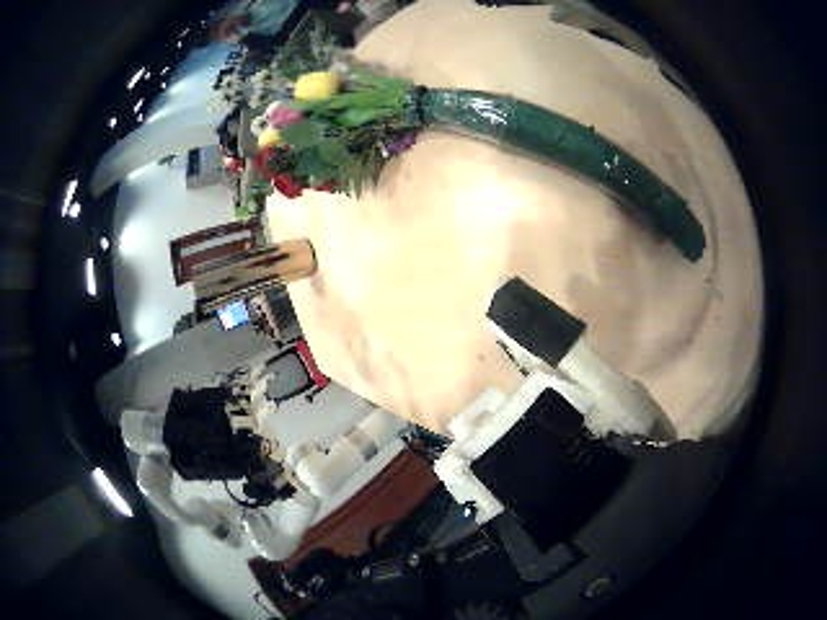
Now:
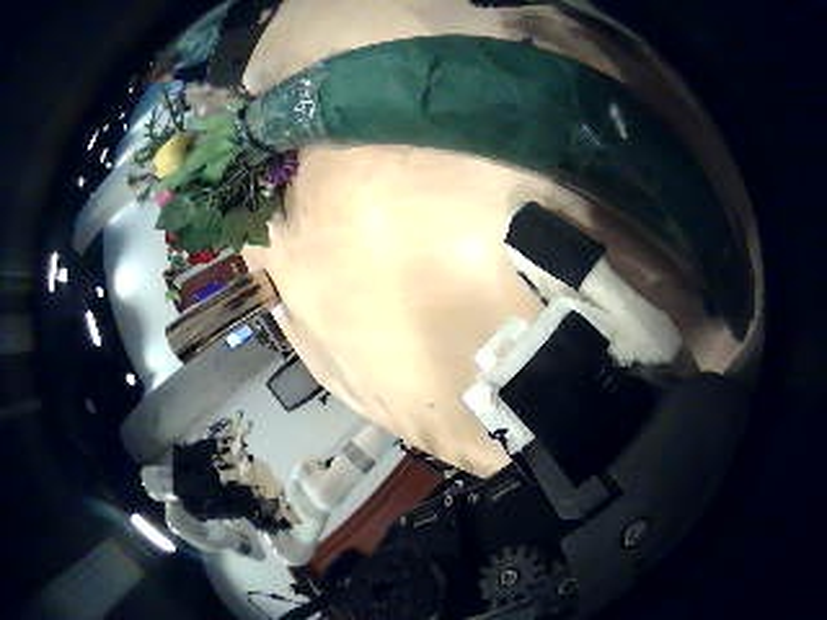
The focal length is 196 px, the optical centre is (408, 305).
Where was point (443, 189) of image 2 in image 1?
[534, 180]
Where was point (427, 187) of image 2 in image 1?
[525, 177]
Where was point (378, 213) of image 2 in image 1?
[486, 186]
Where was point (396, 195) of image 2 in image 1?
[503, 177]
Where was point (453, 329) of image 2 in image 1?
[524, 268]
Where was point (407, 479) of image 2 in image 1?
[384, 489]
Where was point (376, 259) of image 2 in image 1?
[473, 217]
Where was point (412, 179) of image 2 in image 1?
[516, 171]
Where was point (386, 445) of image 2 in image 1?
[390, 433]
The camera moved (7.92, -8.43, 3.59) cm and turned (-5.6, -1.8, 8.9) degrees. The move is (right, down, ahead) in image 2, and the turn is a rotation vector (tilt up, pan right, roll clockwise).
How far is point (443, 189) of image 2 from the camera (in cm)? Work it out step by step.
Match in image 1: (534, 180)
Lens distortion: too large to triangulate
Depth ≈ 8.3 cm
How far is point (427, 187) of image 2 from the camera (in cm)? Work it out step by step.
Match in image 1: (525, 177)
Lens distortion: too large to triangulate
Depth ≈ 8.7 cm
